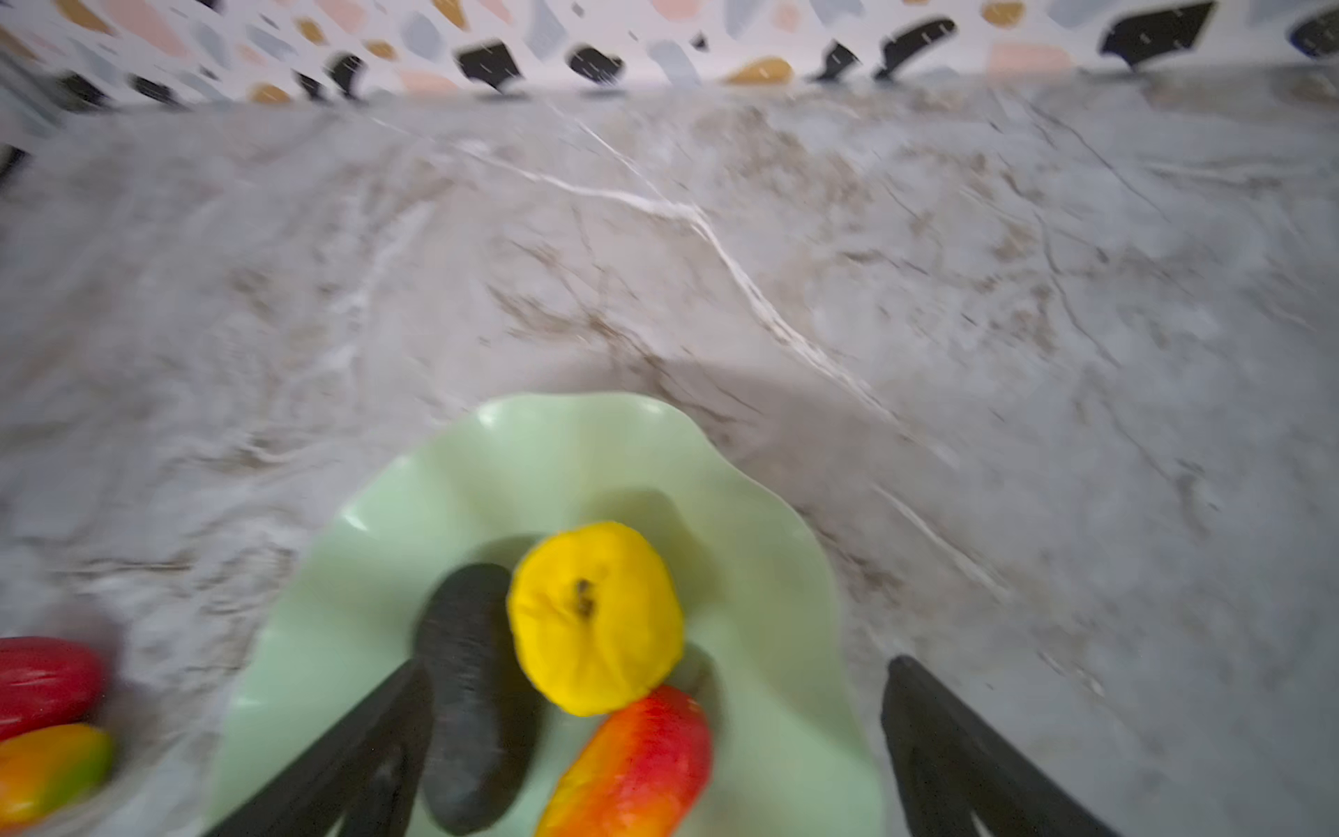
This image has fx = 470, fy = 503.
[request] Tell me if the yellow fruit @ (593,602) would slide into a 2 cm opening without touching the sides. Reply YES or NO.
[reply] NO
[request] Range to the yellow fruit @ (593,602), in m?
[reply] 0.16 m
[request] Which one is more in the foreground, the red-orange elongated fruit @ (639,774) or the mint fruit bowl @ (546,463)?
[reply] the red-orange elongated fruit
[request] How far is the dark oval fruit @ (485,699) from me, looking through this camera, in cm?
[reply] 18 cm
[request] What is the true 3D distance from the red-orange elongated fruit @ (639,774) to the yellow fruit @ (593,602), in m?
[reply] 0.06 m
